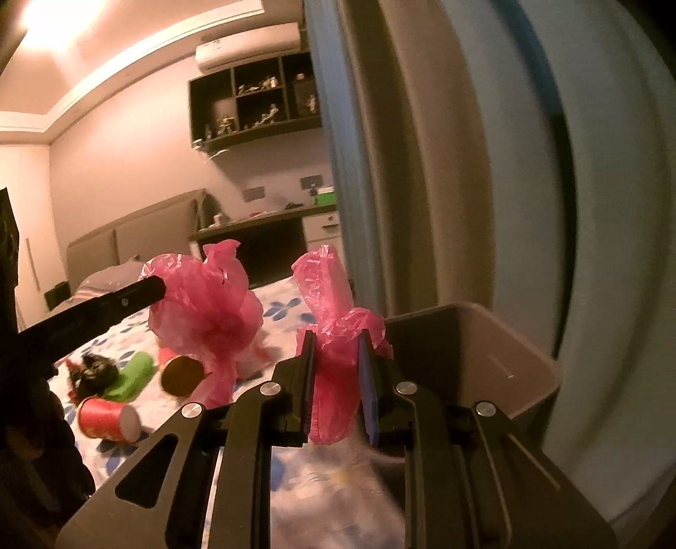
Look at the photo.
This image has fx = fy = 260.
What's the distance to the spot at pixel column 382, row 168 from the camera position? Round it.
0.45 metres or so.

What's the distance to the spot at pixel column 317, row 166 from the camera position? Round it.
1.91 metres or so.

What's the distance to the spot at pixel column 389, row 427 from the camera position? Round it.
0.07 metres or so.

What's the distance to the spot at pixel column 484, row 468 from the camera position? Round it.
0.05 metres or so.

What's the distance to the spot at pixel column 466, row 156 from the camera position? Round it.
0.31 metres or so.

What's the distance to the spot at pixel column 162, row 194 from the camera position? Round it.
1.77 metres or so.

